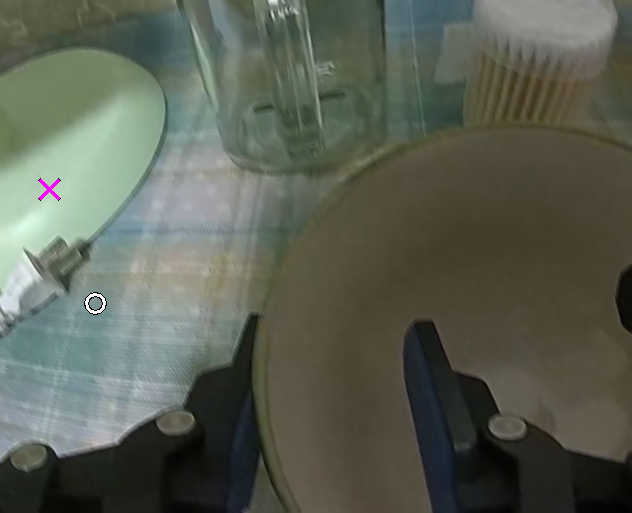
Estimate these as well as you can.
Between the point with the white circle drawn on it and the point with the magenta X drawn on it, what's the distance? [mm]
~60 millimetres
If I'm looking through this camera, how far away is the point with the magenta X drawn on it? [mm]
~204 millimetres
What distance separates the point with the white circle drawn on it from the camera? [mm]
~191 millimetres
